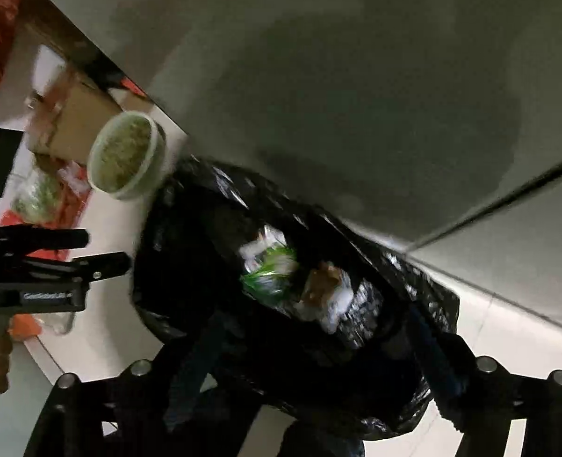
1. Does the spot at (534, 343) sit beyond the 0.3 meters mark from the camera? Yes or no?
yes
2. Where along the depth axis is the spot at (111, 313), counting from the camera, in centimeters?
The camera is 75 centimeters from the spot at (111, 313).
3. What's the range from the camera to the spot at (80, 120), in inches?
It's 30 inches away.
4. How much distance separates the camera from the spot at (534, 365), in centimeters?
The camera is 43 centimeters from the spot at (534, 365).
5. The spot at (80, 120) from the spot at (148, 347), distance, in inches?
roughly 30 inches
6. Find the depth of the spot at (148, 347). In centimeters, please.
Around 71 centimeters.
